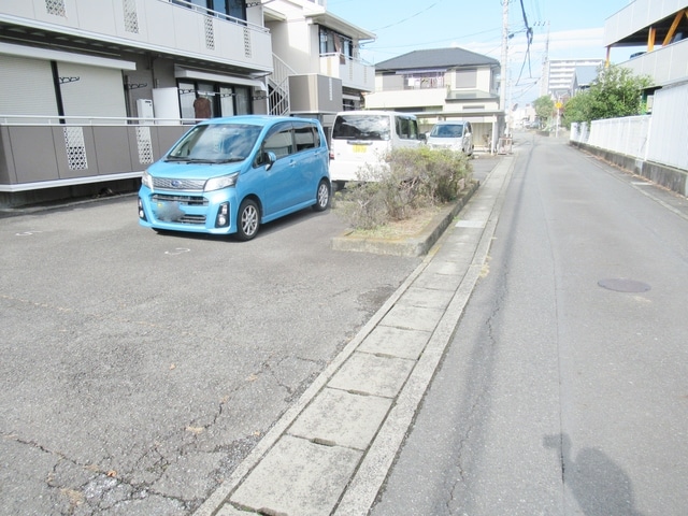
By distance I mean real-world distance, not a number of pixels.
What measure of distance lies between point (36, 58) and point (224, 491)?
11.4m

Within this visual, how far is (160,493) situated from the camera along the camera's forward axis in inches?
97.9

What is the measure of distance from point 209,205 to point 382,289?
3.02 metres

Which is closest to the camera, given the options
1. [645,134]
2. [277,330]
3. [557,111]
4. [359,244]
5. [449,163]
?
[277,330]

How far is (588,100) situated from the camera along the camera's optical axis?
29.7 m

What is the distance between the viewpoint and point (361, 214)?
291 inches

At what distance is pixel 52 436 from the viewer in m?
2.89

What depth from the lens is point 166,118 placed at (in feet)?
40.6

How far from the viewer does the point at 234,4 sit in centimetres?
1731

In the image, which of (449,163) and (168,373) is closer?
(168,373)

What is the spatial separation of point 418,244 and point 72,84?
959 centimetres

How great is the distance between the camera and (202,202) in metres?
7.16

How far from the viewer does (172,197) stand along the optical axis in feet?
24.1

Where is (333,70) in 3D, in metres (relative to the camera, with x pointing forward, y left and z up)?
(22.58, 0.46, 8.47)

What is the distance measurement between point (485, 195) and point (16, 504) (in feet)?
40.2

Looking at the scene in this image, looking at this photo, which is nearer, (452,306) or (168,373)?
(168,373)

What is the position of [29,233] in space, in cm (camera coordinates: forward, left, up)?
(789, 496, 38)

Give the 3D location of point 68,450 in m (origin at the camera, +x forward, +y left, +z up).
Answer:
(2.78, 1.53, -1.07)

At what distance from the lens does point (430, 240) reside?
284 inches

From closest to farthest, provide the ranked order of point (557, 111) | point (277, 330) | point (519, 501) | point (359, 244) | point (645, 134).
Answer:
point (519, 501), point (277, 330), point (359, 244), point (645, 134), point (557, 111)

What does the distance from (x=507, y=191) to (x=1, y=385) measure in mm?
12913

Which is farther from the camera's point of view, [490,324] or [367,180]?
[367,180]

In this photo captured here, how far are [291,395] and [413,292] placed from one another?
7.81ft
